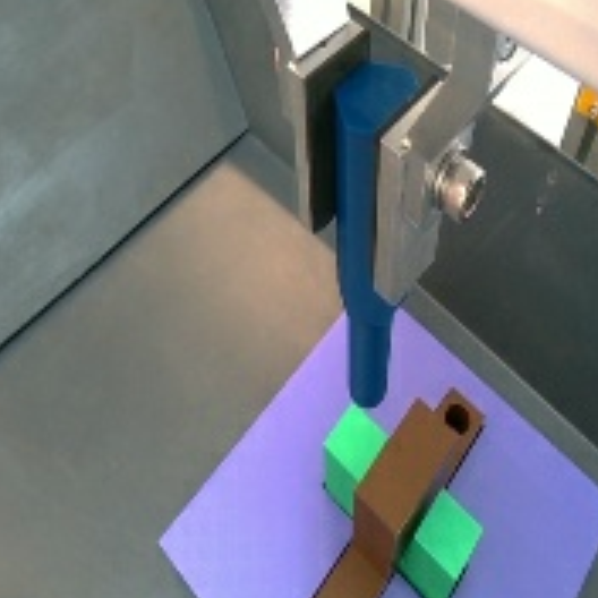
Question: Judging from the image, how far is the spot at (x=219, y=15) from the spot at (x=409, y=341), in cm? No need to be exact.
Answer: 35 cm.

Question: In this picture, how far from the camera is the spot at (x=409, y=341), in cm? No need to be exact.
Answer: 42 cm.

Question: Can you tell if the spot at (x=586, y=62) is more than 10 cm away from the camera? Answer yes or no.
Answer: No.

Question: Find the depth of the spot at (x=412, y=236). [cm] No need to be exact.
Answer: 13 cm.

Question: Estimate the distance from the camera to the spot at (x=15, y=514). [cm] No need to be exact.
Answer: 43 cm.

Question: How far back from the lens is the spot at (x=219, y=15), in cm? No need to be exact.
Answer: 59 cm.

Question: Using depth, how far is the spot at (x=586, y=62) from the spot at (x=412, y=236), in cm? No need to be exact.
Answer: 7 cm.

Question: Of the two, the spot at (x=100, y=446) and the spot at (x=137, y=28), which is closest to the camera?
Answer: The spot at (x=100, y=446).

